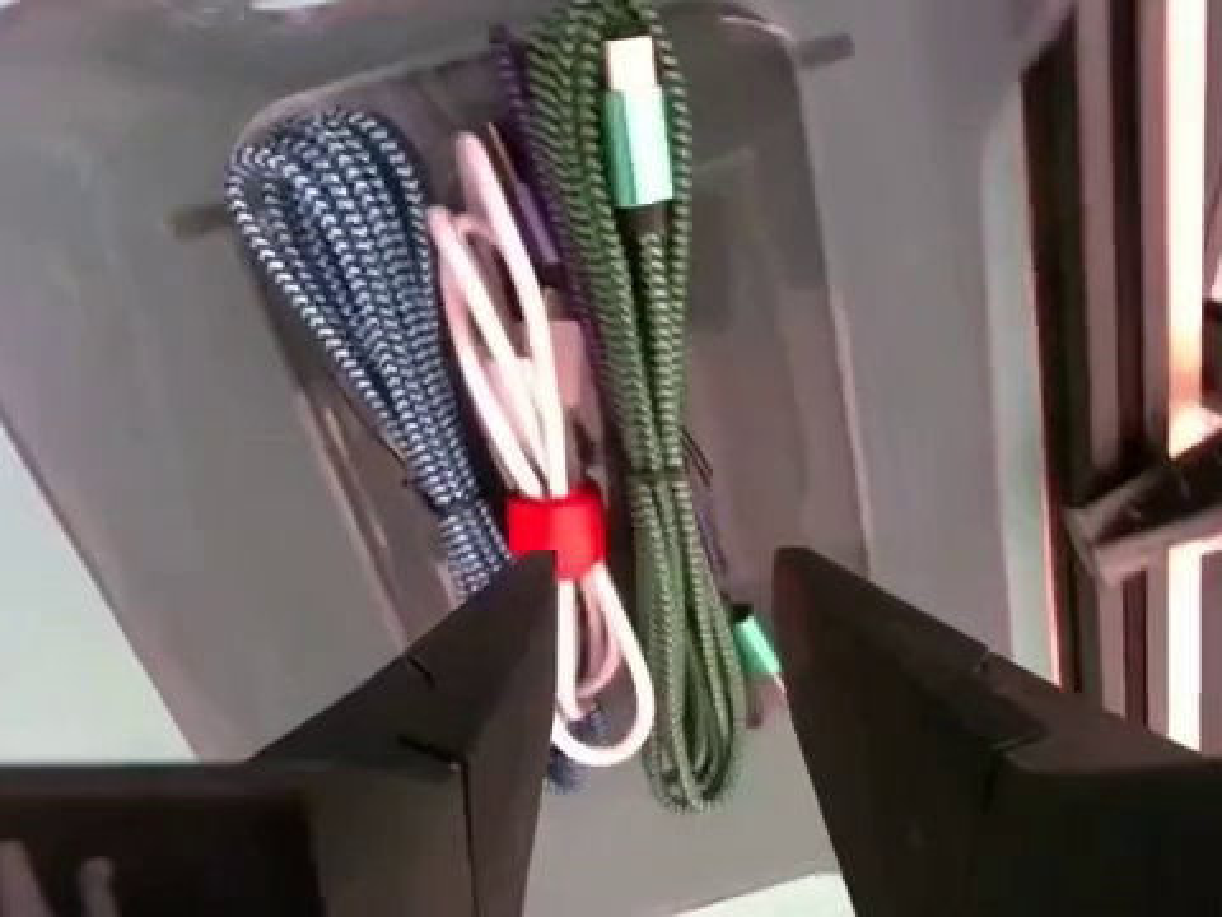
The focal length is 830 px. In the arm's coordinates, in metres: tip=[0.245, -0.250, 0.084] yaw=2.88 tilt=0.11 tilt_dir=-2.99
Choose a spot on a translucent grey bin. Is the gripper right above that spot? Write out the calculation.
Translucent grey bin: pixel (245, 523)
Going straight down, the gripper lands at: (630, 453)
Gap right in the picture ≈ -0.086 m
Gap up in the picture ≈ -0.023 m
Picture right, in the arm's axes = (cos(yaw), sin(yaw)) = (cos(2.88), sin(2.88)) = (-0.966, 0.259)
Picture up, in the arm's axes = (-sin(yaw), cos(yaw)) = (-0.259, -0.966)
Move = gap right × picture right + gap up × picture up = -0.086 × (-0.966, 0.259) + (-0.023) × (-0.259, -0.966) = (0.089, 0.000) m
Goal = tip + move = (0.245, -0.250) + (0.089, 0.000) = (0.334, -0.250) m
Distance to move = √(0.089² + 0.000²) = 0.089 m
Lined up (within 0.02 m)? 0.089 ≥ 0.02, so no
